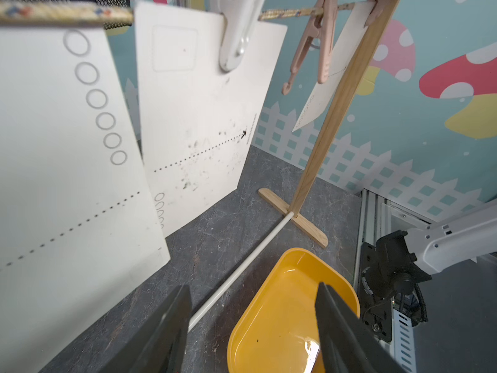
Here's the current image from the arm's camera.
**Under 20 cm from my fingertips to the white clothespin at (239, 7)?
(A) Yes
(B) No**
(A)

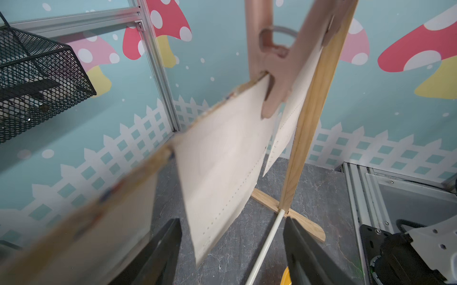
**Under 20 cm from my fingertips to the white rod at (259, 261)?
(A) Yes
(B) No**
(B)

